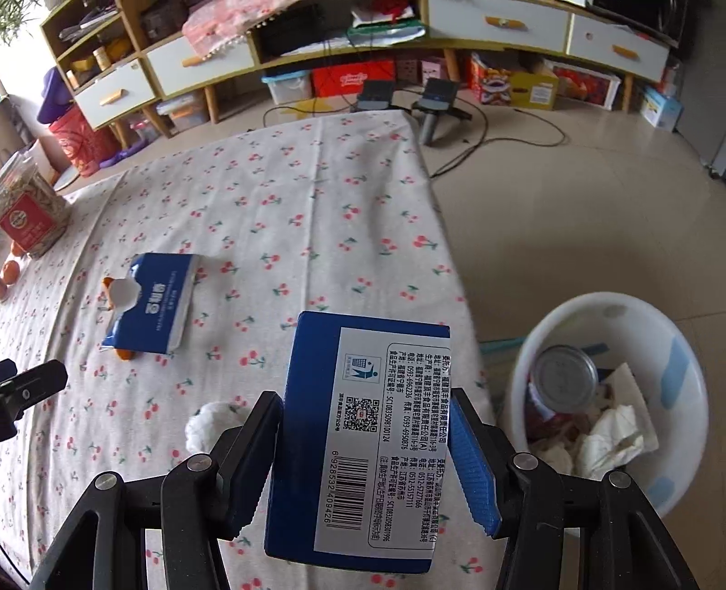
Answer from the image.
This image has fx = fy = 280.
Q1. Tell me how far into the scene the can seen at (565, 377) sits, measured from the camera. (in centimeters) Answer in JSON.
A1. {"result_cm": 19.0}

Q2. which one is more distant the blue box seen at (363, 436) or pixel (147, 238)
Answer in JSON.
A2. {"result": "pixel (147, 238)"}

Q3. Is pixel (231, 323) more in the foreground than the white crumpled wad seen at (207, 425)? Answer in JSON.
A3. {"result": false}

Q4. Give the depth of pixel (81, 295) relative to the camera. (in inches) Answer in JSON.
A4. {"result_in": 10.4}

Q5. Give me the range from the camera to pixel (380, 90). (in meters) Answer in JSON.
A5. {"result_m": 0.768}

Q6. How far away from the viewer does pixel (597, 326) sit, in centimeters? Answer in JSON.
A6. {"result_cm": 23.3}

